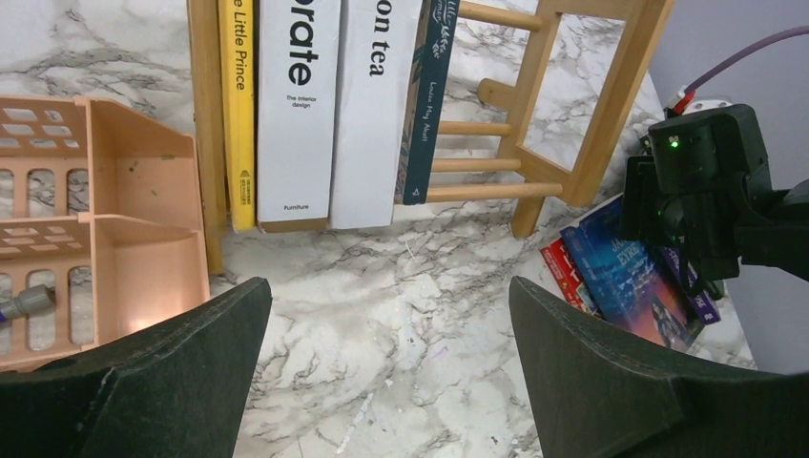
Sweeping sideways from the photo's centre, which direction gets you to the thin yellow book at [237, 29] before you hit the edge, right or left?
Left
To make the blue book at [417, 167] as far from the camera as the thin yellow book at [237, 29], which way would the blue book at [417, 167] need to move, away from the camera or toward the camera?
Toward the camera
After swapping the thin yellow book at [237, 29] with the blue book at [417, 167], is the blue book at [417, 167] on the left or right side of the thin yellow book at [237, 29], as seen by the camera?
Left
